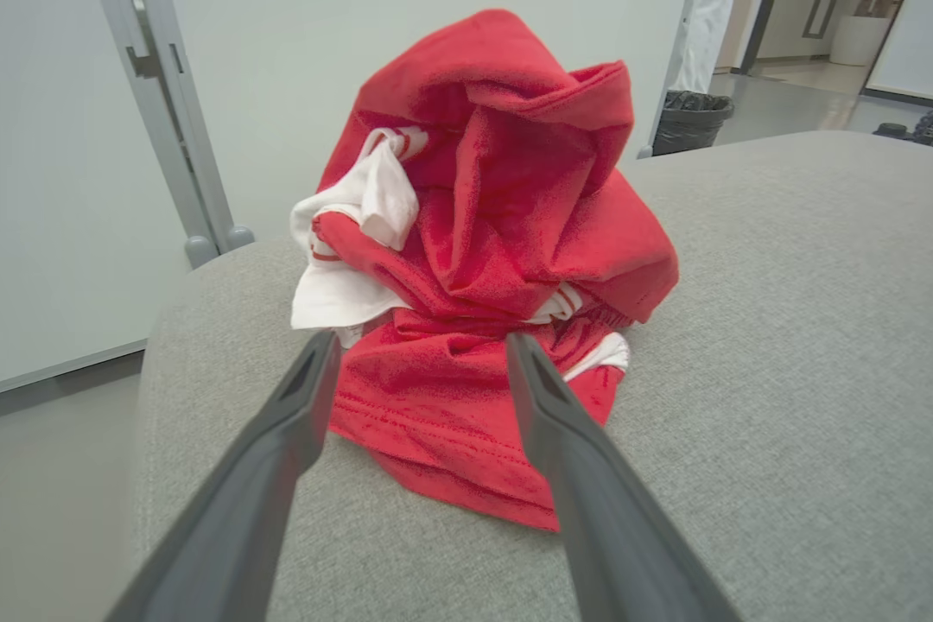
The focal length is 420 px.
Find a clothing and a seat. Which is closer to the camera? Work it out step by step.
Clothing: at (485, 260), depth: about 17.2 cm
Seat: at (761, 345), depth: about 22.9 cm
Compare the depths: 17.2 < 22.9
Closer to the camera: clothing
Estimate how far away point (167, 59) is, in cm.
53.8
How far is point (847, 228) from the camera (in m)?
0.33
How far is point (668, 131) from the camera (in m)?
1.03
